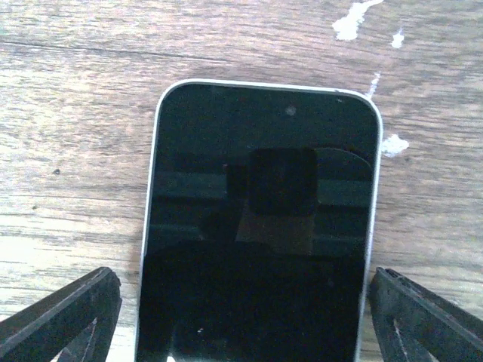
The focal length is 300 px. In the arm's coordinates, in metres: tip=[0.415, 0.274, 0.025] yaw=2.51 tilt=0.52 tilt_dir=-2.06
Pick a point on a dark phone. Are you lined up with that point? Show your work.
Dark phone: at (223, 298)
Going straight down, the gripper lands at: (245, 285)
Offset right in the picture ~ -0.007 m
Offset up in the picture ~ -0.004 m
Picture right, in the arm's axes = (cos(yaw), sin(yaw)) = (cos(2.51), sin(2.51)) = (-0.807, 0.590)
Picture up, in the arm's axes = (-sin(yaw), cos(yaw)) = (-0.590, -0.807)
Move = offset right * picture right + offset up * picture up = -0.007 * (-0.807, 0.590) + (-0.004) * (-0.590, -0.807) = (0.008, -0.001) m
Goal = tip + move = (0.415, 0.274) + (0.008, -0.001) = (0.423, 0.273) m
Distance to move = sqrt(0.008**2 + (-0.001)**2) = 0.008 m
Lined up (within 0.02 m)? 0.008 < 0.02, so yes
